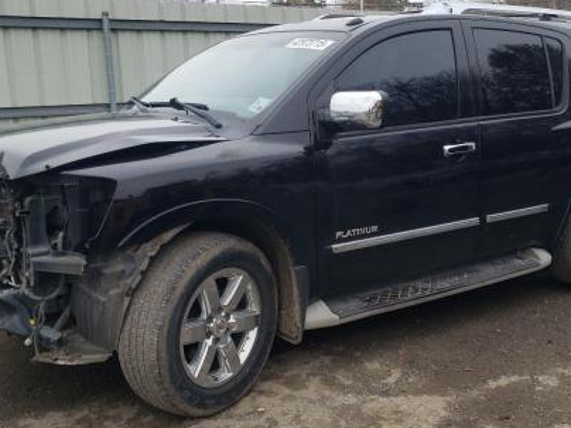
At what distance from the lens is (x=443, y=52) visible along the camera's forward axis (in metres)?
4.53

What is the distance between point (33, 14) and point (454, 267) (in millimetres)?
6260

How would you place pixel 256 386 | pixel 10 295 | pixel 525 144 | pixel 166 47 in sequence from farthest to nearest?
pixel 166 47, pixel 525 144, pixel 256 386, pixel 10 295

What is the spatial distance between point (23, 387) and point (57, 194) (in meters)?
1.29

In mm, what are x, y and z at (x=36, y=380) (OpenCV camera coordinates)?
(-1366, 917, 4143)

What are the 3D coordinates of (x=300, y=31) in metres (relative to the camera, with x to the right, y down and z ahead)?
(0.09, -1.11, 4.56)

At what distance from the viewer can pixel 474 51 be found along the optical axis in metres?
4.67

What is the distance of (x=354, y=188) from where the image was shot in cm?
406

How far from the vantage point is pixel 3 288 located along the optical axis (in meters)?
3.72

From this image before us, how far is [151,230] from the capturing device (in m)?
3.42

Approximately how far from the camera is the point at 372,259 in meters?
4.23

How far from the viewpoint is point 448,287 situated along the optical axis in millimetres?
4548

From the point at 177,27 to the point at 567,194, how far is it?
6216mm

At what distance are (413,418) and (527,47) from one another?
2.79 m

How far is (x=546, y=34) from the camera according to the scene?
5.18 metres

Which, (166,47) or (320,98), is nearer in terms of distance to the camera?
(320,98)

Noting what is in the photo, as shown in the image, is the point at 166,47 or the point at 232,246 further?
the point at 166,47

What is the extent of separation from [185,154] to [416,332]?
2082 millimetres

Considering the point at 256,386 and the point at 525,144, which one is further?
the point at 525,144

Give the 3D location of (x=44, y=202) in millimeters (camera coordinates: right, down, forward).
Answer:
(-1074, -49, 3398)

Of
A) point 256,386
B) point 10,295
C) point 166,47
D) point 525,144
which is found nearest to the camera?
point 10,295

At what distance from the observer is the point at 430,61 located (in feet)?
14.7

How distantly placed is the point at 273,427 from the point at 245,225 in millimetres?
1011
